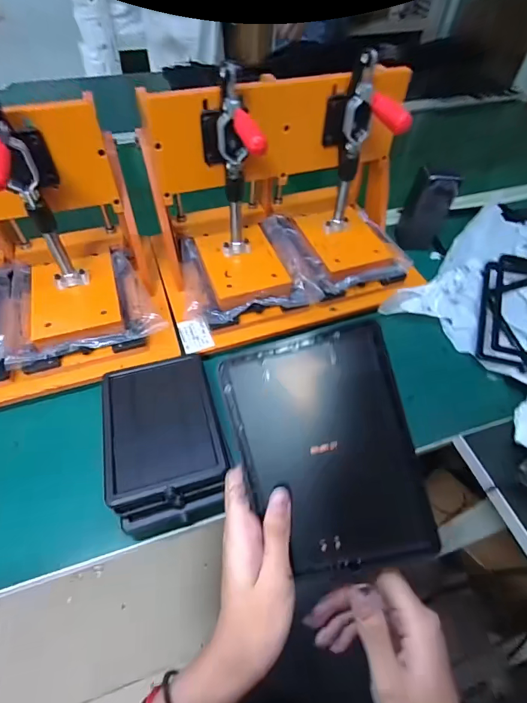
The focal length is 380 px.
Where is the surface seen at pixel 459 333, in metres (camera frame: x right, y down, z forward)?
(0.274, -0.026, 0.530)

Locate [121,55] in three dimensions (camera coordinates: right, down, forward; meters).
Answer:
(-0.742, -1.552, 1.983)

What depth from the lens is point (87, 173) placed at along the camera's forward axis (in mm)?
430

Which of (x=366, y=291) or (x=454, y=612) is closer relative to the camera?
(x=366, y=291)

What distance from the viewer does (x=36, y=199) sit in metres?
0.397

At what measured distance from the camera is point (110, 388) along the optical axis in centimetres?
44.0

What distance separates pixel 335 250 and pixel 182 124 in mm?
258

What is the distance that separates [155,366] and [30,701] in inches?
37.59

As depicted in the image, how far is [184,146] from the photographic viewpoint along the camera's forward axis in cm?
44.2

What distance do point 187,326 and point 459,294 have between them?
15.67 inches

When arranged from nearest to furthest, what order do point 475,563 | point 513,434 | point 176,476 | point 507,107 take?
point 176,476 < point 513,434 < point 475,563 < point 507,107

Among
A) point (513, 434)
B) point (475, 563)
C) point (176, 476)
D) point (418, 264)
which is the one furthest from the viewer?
point (475, 563)

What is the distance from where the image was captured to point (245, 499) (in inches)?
10.49

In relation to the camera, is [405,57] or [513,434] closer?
[513,434]

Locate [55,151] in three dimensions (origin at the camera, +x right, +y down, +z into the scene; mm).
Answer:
(-221, -212, 402)

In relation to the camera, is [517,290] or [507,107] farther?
[507,107]

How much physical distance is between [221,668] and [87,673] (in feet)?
3.099

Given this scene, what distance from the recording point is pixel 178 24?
1.605 m

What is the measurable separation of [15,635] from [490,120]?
6.521 feet

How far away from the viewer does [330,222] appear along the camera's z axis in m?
0.571

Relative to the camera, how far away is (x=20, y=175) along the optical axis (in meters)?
0.391

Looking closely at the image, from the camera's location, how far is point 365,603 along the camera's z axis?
0.247 metres

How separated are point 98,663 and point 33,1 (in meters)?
2.618
